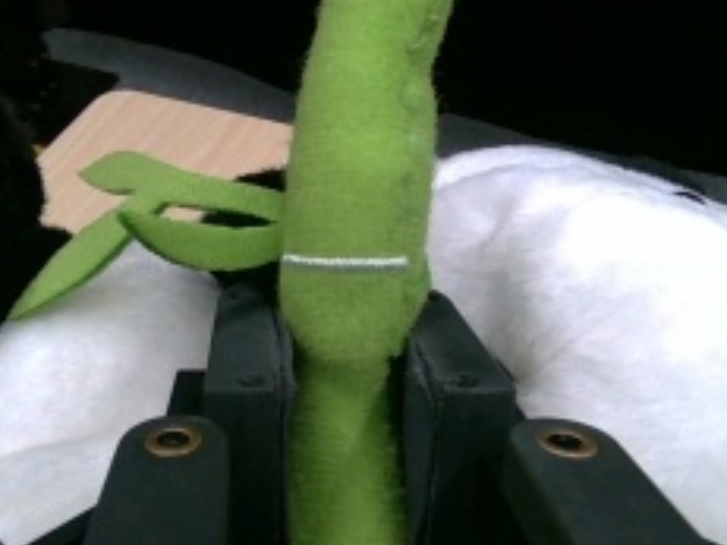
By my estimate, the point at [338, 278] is 0.084 m from the camera.
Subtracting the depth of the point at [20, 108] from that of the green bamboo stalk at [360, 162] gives -1.469 m.
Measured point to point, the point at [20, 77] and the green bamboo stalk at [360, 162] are 1.797 m apart.
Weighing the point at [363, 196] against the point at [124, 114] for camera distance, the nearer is the point at [363, 196].
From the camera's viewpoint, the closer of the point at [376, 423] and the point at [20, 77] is the point at [376, 423].
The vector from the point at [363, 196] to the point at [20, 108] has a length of 1.725 m.
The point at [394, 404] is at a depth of 0.088 m.
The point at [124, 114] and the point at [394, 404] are 0.529 m apart.
